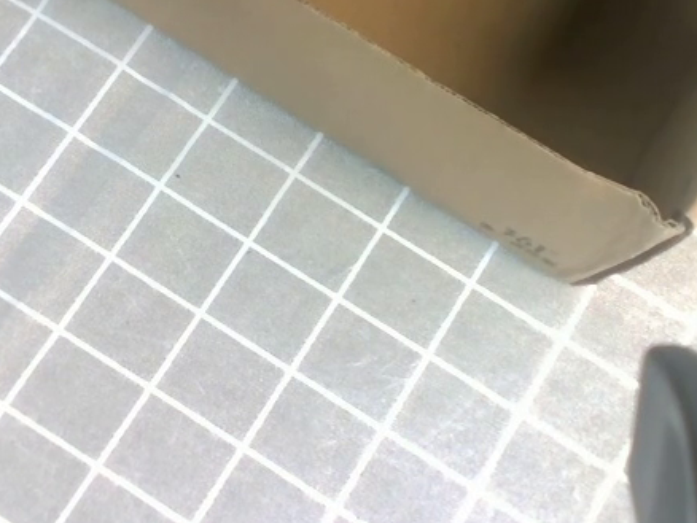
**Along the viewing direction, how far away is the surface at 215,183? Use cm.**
44.4 cm.

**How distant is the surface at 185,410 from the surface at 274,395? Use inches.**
1.6 in.

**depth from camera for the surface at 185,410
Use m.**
0.423 m.

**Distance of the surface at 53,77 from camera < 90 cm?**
Yep.

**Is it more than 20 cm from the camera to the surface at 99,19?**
Yep.

